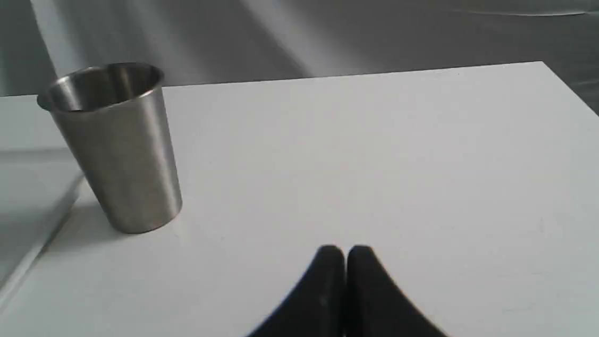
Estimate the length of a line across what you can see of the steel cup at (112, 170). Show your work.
Real span ≈ 13.8 cm
Opposite edges: (96, 67), (122, 232)
Span in pixels = sqrt((122 - 96)^2 + (232 - 67)^2) = 167 px
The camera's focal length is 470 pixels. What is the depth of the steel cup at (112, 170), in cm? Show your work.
Depth = focal length * real span / span in pixels = 470 * 13.8 / 167 = 38.8 cm
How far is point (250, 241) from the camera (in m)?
0.398
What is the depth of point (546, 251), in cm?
38.8
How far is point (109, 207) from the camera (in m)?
0.391
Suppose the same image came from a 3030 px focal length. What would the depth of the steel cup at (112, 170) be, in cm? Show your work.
Depth = focal length * real span / span in pixels = 3030 * 13.8 / 167 = 250.4 cm
